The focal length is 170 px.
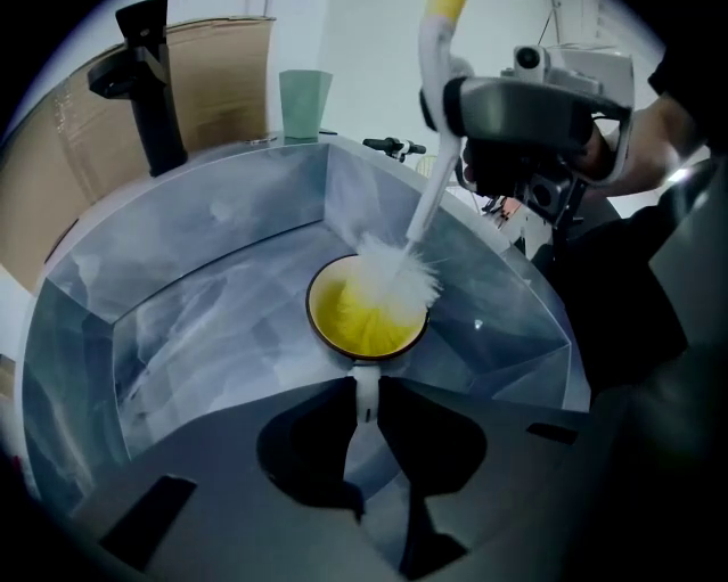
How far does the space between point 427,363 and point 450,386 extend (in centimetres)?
3.8

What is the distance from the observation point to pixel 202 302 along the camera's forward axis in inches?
6.74

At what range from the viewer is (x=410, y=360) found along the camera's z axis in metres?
0.179

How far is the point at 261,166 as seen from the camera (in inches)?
6.22

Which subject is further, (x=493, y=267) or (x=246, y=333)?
(x=246, y=333)

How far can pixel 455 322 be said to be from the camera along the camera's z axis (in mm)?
172

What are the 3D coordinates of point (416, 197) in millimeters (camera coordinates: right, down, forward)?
(48, -86, 142)

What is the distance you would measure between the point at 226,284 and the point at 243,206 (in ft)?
0.342

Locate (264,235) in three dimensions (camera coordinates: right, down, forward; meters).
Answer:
(-0.153, -0.086, 0.236)

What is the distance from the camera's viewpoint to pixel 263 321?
177 millimetres

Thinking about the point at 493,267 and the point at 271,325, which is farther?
the point at 271,325

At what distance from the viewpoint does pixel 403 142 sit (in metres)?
0.396

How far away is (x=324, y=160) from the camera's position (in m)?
0.203

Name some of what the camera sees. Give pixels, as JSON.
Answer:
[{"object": "brush", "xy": [400, 271]}, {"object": "cup", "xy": [348, 324]}]

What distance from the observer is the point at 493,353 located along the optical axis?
0.146 meters

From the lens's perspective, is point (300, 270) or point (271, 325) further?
point (300, 270)

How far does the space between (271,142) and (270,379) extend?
0.283m

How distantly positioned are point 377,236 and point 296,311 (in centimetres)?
13.3
